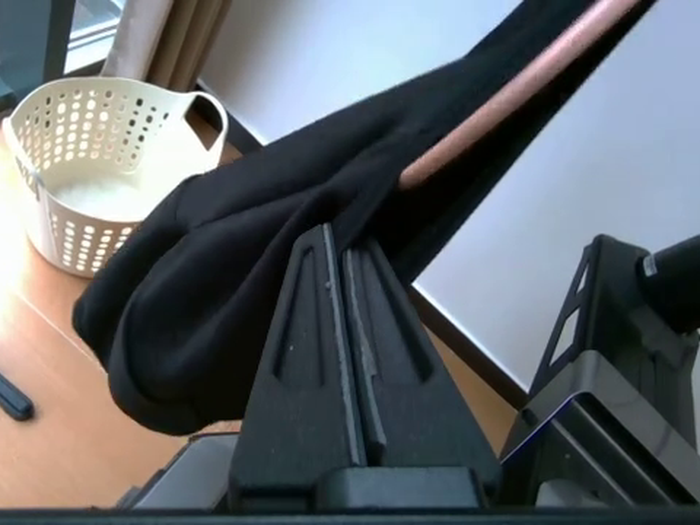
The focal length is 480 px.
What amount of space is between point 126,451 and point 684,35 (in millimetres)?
1375

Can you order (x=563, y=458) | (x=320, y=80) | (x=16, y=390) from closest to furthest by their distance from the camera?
1. (x=563, y=458)
2. (x=16, y=390)
3. (x=320, y=80)

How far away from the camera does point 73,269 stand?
101.1 cm

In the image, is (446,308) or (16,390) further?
(446,308)

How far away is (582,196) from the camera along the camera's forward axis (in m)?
1.205

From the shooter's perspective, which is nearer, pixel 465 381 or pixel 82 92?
pixel 82 92

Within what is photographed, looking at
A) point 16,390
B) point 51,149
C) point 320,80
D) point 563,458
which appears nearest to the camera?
point 563,458

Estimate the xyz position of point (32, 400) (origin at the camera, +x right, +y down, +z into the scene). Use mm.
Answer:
(-640, 279, 879)

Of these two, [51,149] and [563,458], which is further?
[51,149]

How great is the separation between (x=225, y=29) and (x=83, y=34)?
43.1 cm

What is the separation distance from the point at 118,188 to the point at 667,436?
1220 millimetres

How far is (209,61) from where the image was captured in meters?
1.433

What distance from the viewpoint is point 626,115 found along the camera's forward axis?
1.076m

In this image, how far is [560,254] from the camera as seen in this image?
131.1 cm

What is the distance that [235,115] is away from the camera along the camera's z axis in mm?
1493

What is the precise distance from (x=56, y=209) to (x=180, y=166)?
0.368m

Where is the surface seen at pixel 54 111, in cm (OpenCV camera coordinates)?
(-64.1, -33.0, 95.2)

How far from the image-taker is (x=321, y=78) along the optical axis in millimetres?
1314

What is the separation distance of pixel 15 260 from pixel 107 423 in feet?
1.422

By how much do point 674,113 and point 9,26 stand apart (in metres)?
1.483

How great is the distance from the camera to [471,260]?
4.711 feet

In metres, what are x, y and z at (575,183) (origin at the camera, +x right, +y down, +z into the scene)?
(0.537, -0.192, 1.193)

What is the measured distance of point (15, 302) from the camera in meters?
0.950
